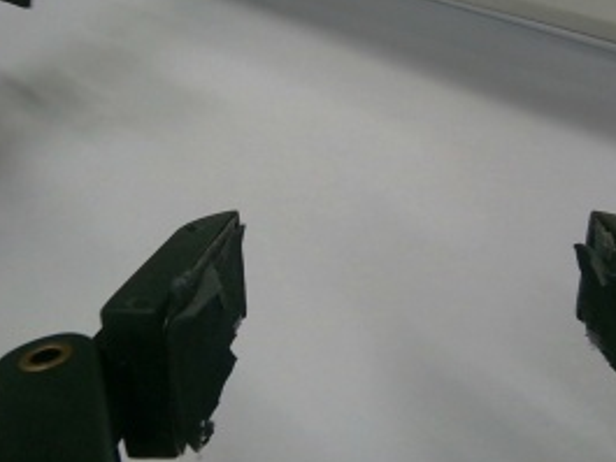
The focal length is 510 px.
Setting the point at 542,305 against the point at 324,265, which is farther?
the point at 324,265

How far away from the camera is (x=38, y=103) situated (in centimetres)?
34.7

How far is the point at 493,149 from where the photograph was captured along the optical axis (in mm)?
211

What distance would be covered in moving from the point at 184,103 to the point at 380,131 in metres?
0.123

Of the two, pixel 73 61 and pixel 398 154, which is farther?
pixel 73 61

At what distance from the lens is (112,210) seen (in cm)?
27.3

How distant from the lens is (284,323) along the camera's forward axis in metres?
0.207

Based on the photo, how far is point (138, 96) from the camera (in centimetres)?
31.5

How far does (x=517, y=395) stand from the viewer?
0.534 ft

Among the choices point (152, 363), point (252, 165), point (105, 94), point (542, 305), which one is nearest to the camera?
point (152, 363)

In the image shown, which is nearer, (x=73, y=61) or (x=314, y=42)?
(x=314, y=42)

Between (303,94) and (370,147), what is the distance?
57 millimetres

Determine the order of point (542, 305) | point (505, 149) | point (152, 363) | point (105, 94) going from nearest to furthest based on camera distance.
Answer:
1. point (152, 363)
2. point (542, 305)
3. point (505, 149)
4. point (105, 94)

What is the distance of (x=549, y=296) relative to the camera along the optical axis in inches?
6.84

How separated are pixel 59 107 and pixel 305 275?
22.1 centimetres

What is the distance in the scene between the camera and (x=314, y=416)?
184 mm

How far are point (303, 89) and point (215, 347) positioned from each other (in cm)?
20.8

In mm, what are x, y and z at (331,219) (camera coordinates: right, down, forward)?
(11, -5, 223)

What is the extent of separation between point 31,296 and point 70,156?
87 millimetres

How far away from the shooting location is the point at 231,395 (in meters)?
0.200

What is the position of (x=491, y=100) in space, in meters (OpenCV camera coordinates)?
(0.085, -0.060, 0.223)

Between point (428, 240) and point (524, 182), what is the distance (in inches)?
1.82

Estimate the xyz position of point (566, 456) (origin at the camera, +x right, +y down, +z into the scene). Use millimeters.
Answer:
(80, 70, 150)
